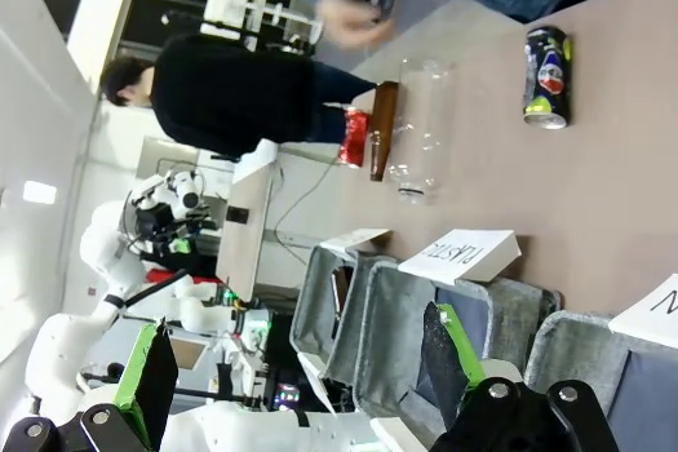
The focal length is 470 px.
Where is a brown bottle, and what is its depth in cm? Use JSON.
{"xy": [382, 122], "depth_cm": 86.5}
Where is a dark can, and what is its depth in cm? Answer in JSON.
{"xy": [549, 48], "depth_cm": 43.8}
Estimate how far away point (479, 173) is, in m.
0.607
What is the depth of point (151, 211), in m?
0.966
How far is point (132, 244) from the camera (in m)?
1.004
